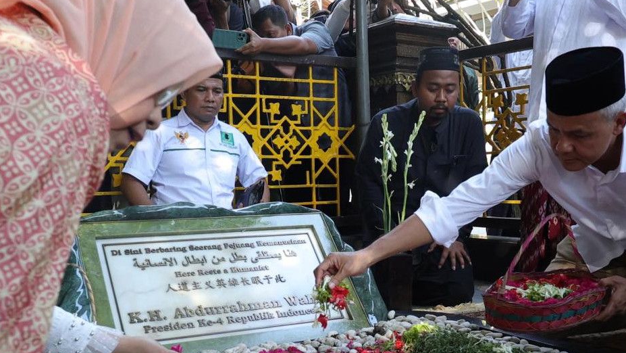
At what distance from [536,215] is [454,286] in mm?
854

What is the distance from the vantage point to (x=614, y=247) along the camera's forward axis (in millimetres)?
3583

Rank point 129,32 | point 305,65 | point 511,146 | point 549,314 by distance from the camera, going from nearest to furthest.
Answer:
point 129,32, point 549,314, point 511,146, point 305,65

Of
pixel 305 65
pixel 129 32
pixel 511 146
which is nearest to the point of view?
pixel 129 32

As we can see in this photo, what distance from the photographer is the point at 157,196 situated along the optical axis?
4.74 m

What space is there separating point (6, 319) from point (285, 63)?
475 centimetres

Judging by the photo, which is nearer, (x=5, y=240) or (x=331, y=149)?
(x=5, y=240)

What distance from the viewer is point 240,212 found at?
394cm

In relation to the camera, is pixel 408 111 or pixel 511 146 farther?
pixel 408 111

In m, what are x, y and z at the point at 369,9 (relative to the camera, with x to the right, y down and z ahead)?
(0.55, -1.61, 6.86)

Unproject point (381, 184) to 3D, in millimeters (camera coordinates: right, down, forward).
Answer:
(496, 56, 5130)

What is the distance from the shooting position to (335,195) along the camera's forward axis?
596 centimetres

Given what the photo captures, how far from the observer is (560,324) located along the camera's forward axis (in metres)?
2.96

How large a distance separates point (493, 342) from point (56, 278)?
8.41 ft

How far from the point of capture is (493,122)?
618 centimetres

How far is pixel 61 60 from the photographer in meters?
1.15

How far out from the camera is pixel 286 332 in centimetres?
360

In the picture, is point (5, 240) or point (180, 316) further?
point (180, 316)

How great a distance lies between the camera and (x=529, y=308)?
9.70 ft

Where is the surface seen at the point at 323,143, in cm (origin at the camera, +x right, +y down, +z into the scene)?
(8, -28, 591)

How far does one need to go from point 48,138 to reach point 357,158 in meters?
4.58

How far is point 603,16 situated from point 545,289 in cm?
223

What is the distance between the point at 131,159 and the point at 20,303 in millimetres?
3641
